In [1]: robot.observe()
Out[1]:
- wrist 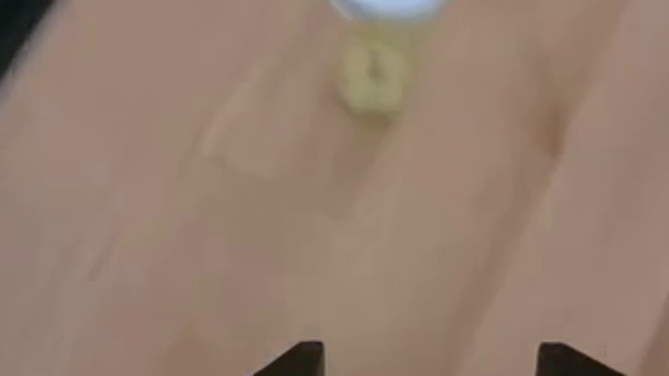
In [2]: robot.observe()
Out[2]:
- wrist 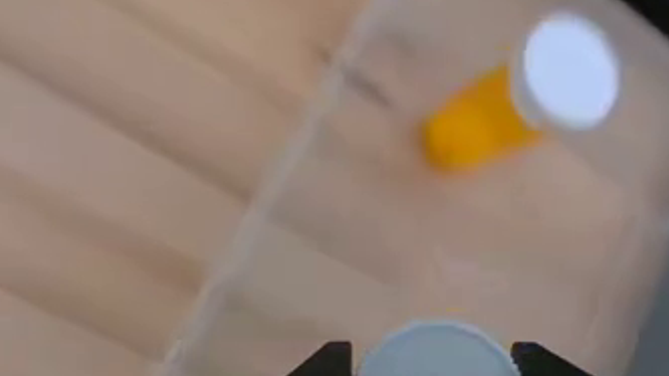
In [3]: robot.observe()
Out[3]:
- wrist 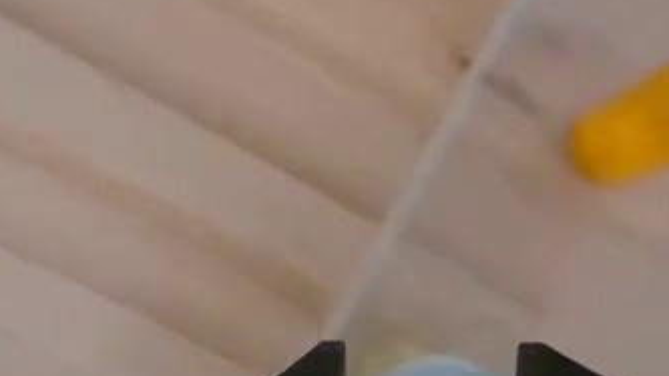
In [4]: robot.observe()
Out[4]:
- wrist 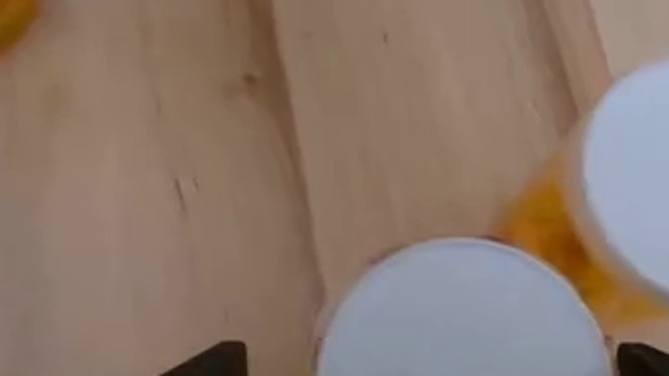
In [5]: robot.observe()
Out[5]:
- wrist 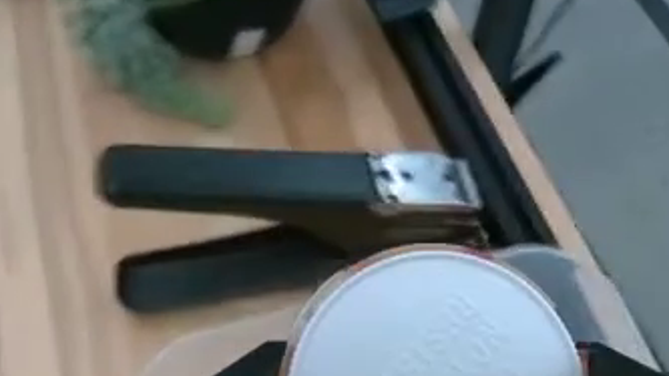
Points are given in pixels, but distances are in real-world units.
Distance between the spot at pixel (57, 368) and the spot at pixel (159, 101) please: Somewhere around 13cm.
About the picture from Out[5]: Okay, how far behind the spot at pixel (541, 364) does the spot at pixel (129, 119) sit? 22cm more distance.
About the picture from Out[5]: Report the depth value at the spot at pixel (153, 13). It's roughly 28cm from the lens.
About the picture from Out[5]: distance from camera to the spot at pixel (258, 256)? I'd estimate 26cm.
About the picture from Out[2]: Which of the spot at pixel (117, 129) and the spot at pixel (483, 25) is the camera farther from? the spot at pixel (483, 25)
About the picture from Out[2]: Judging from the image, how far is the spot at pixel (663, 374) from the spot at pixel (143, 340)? About 18cm apart.
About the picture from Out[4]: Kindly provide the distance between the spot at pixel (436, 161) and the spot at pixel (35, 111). Approximately 10cm.
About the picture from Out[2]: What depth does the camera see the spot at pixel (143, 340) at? Somewhere near 18cm.
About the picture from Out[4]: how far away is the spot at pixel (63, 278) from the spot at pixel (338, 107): ~8cm
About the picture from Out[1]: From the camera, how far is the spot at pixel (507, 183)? I'd estimate 19cm.
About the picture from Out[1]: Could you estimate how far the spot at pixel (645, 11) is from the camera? Its depth is about 20cm.
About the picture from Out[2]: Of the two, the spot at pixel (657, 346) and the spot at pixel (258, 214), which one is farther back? The spot at pixel (657, 346) lies farther out.
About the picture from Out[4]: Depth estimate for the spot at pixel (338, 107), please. The camera is 18cm from the spot at pixel (338, 107).
